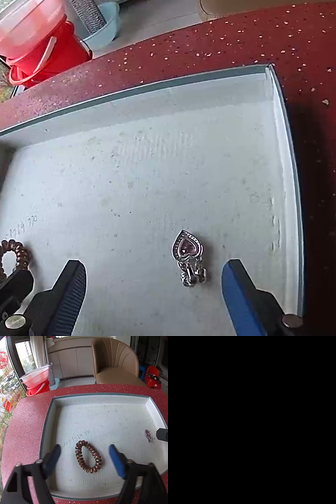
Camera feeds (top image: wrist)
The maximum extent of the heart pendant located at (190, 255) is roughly 3.3 centimetres.
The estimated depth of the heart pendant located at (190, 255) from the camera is 16.4 centimetres.
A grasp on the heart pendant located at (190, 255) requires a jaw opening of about 1.7 centimetres.
